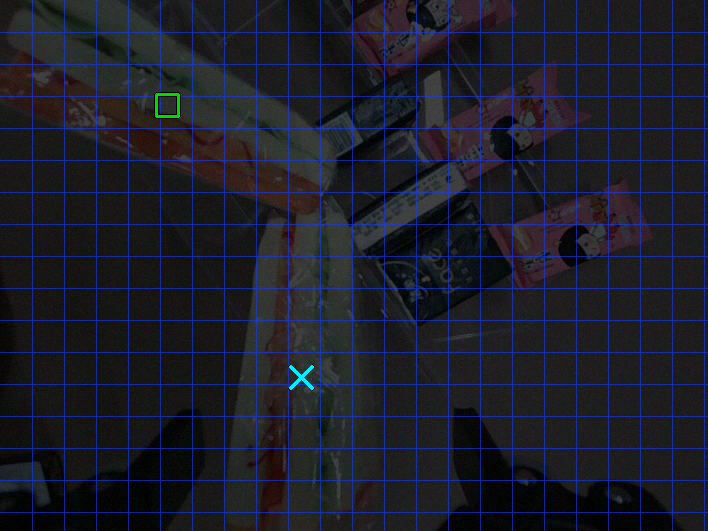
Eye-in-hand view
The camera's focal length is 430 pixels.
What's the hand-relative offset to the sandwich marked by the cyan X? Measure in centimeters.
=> 1.3 centimetres left, 0.7 centimetres up, 1.5 centimetres forward
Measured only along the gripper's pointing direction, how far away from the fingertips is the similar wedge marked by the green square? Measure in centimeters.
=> 3.0 centimetres
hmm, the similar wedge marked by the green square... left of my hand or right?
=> left
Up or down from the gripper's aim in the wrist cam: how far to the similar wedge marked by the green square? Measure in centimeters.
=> 11.5 centimetres up
